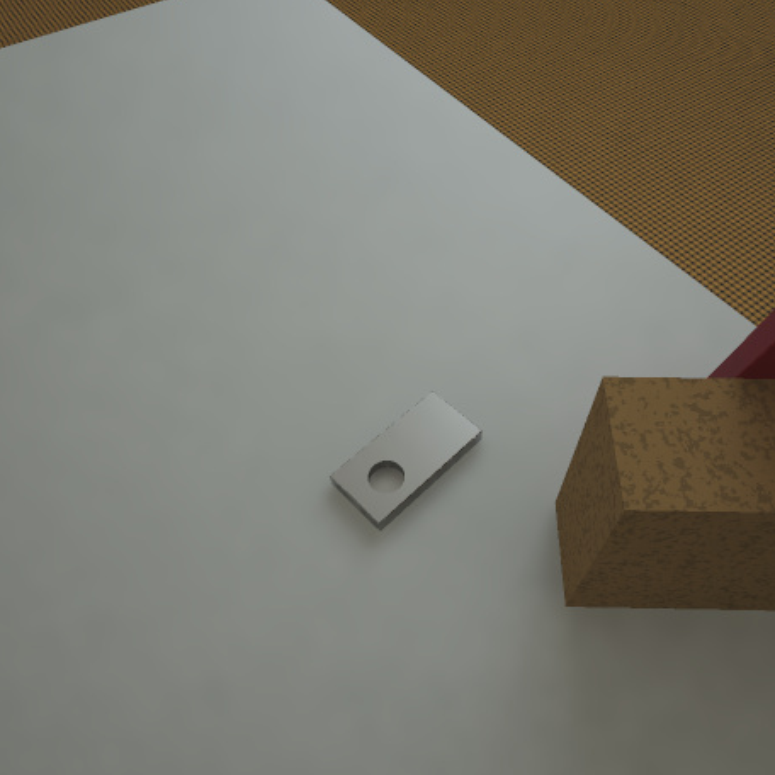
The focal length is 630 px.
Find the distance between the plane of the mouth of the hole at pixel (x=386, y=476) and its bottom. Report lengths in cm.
0.6 cm
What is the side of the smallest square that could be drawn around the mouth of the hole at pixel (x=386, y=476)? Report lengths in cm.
1.7 cm
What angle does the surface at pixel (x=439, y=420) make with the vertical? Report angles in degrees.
90°
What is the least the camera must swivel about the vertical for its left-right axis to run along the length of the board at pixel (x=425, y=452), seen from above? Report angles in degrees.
43°
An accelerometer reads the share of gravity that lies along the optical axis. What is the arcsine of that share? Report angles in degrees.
55°
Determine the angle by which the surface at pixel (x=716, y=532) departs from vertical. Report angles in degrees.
0°
